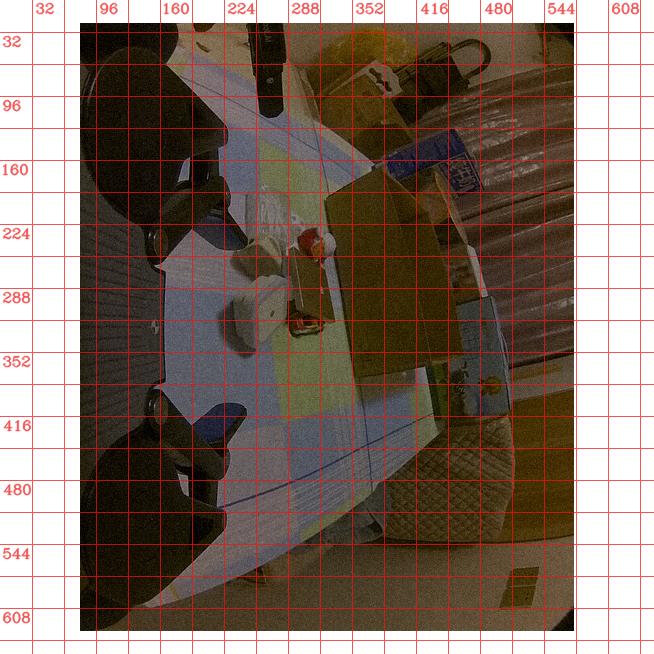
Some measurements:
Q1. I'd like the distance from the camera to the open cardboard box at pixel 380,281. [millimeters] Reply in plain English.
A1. I'd estimate 409 mm.

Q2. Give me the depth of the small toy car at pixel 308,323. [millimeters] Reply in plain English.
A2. Close to 357 mm.

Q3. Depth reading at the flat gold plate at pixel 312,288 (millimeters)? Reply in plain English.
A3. It's about 361 mm away.

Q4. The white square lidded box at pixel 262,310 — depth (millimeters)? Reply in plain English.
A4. I'd estimate 278 mm.

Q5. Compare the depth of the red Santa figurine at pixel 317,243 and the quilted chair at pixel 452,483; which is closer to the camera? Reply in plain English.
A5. It looks like the red Santa figurine is nearer.

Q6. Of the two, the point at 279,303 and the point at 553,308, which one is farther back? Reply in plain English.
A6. The point at 553,308 is deeper.

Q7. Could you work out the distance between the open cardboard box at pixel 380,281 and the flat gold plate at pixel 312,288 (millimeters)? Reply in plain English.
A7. Best guess: 113 mm.

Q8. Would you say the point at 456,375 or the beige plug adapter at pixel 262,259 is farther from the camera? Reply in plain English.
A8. Farther: the point at 456,375

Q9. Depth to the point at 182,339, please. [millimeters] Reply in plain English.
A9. Close to 248 mm.

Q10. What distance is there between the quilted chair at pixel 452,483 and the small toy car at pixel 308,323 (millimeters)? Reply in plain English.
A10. Estimated: 677 mm.

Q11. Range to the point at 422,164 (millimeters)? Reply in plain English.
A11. 607 mm.

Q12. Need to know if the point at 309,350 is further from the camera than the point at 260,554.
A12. Yes

